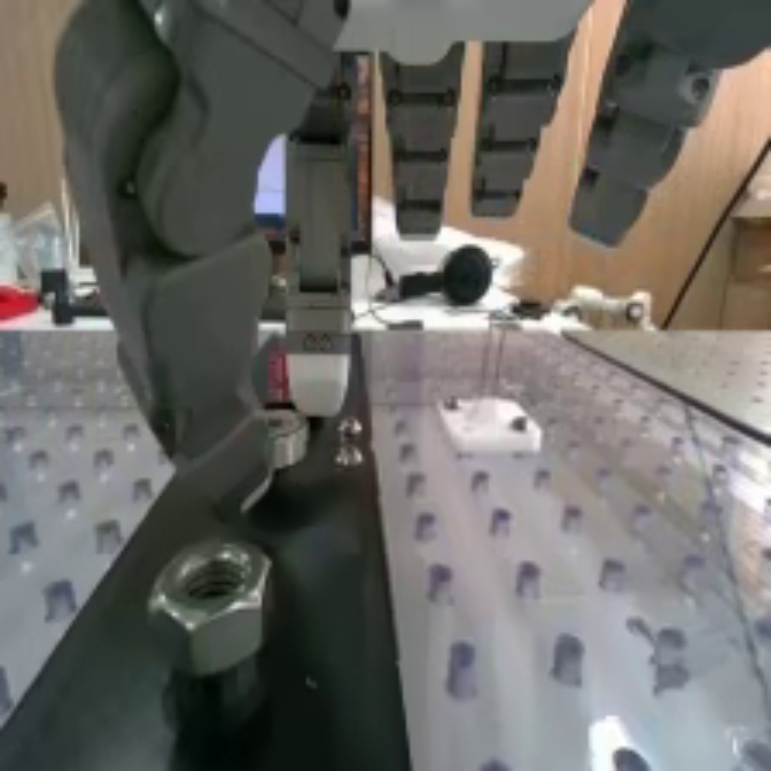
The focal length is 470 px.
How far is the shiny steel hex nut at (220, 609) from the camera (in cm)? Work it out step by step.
Actual size ≈ 1.8 cm
Edge pixels: (149, 602), (262, 614)
Size in pixels = √((262 - 149)² + (614 - 602)²) = 114 px
Depth = focal length · actual size / size in pixels = 470 · 1.8 / 114 = 7.4 cm
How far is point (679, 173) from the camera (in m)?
2.680
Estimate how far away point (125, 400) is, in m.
0.247
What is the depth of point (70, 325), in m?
0.768
